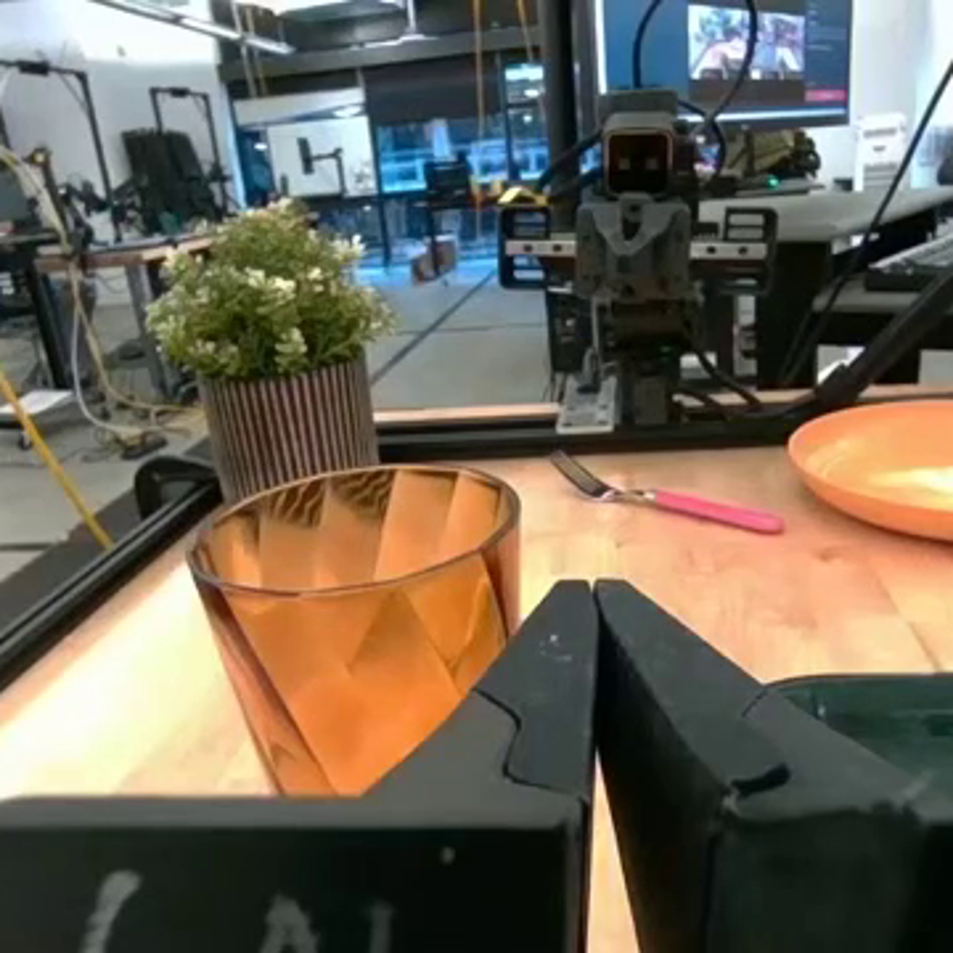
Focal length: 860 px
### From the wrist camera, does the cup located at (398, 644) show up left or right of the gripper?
Going by the photo, left.

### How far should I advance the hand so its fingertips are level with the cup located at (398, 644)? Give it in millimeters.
The cup located at (398, 644) is 80 mm ahead.

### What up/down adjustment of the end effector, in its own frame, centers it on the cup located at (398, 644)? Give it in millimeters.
The gripper should go 49 mm down.

